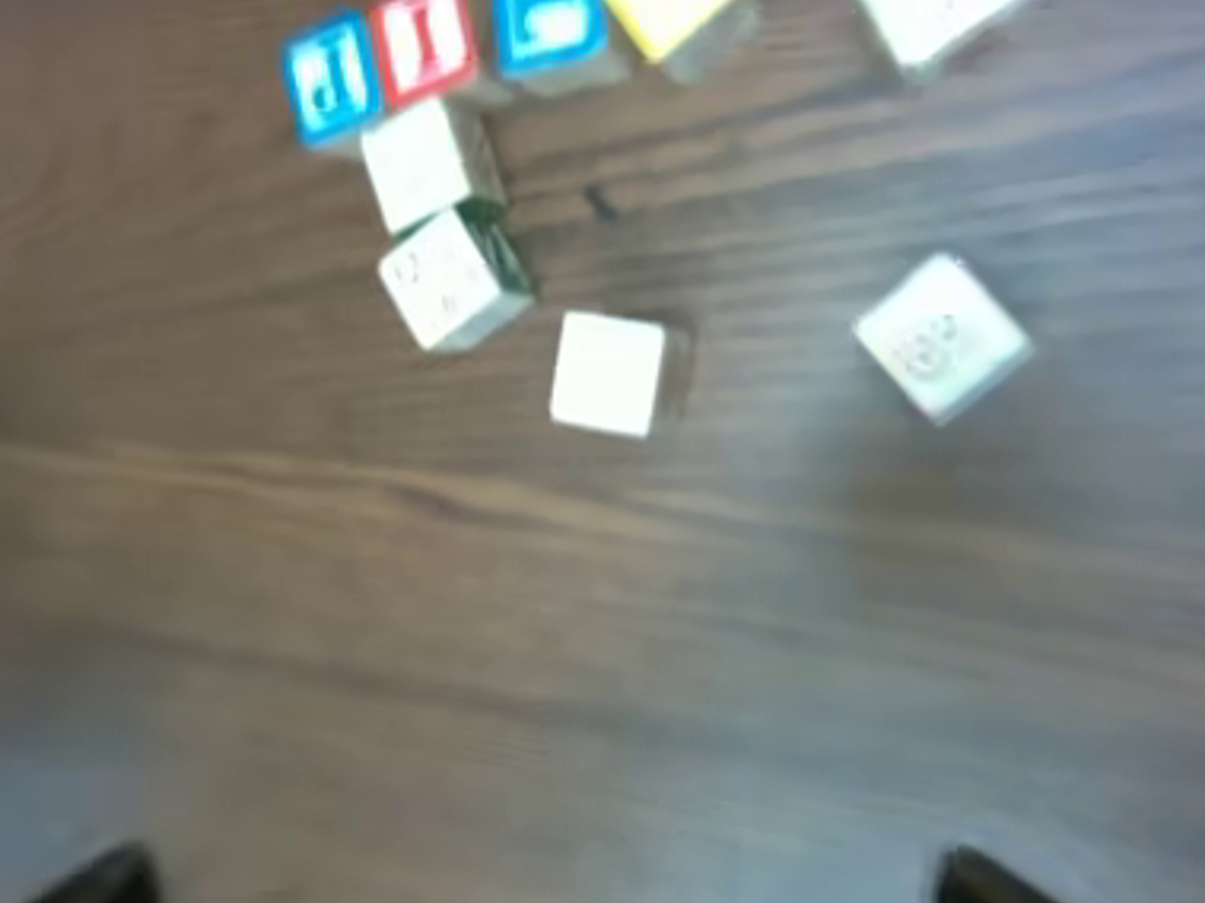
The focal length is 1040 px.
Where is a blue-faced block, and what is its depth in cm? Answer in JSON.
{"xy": [329, 55], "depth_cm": 30.9}
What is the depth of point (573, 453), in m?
0.329
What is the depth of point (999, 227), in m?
0.272
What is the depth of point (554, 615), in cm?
33.9
